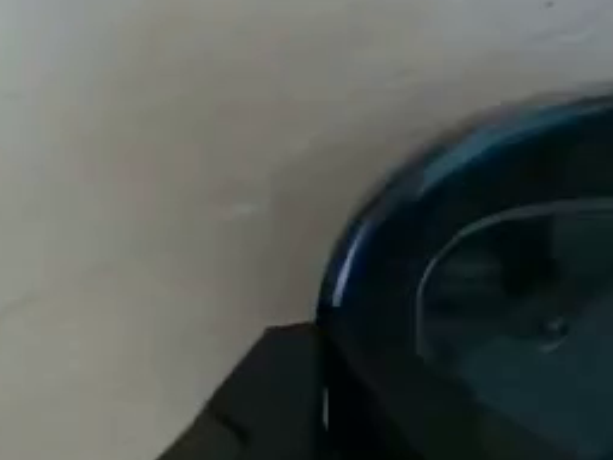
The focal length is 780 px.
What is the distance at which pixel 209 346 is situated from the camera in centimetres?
12.6

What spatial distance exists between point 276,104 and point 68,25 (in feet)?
0.11

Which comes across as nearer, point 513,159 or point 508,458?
point 508,458

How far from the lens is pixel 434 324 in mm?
119

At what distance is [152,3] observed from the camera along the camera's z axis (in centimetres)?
11.0

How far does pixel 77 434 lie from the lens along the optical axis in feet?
0.41

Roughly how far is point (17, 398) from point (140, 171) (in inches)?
1.66

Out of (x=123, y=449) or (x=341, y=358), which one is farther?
(x=123, y=449)

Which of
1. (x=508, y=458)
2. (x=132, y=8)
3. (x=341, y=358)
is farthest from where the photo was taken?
(x=132, y=8)

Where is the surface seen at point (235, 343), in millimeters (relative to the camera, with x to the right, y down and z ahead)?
(-12, 18, 127)

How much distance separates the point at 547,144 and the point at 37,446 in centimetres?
9.3

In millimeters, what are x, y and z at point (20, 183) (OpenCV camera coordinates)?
(-43, -7, 113)

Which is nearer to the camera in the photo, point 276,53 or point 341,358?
point 341,358

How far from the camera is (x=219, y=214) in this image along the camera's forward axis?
120 millimetres

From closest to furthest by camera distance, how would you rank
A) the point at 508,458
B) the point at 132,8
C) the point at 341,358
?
the point at 508,458
the point at 341,358
the point at 132,8

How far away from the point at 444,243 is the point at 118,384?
0.06 meters

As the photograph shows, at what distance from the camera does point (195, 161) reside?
117 millimetres

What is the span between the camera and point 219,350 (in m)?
0.13

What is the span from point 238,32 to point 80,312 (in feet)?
0.16

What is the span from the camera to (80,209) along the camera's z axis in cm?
11.6

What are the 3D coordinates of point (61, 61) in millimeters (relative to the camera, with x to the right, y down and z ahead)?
(-36, -25, 110)

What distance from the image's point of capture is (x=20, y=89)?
0.11 meters
